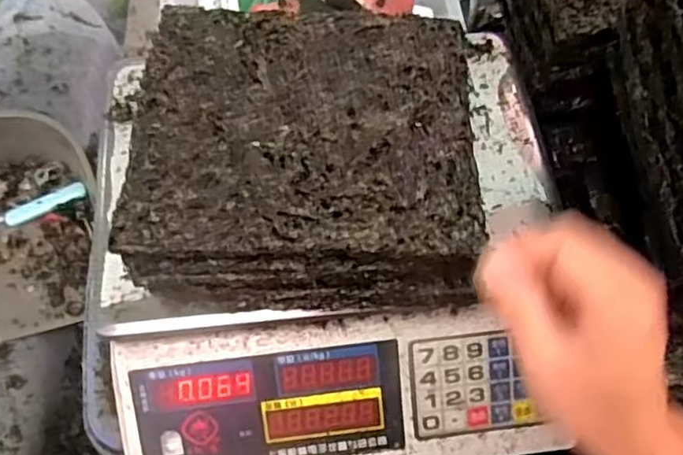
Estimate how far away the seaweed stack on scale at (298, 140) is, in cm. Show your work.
Endpoints: (112, 221), (486, 221)
Actual span ≈ 23.7 cm
Apparent span = 486 - 112 = 374 px
Focal length ≈ 620 px
Distance from the camera = focal length · actual span / apparent span = 620 · 23.7 / 374 = 39.3 cm
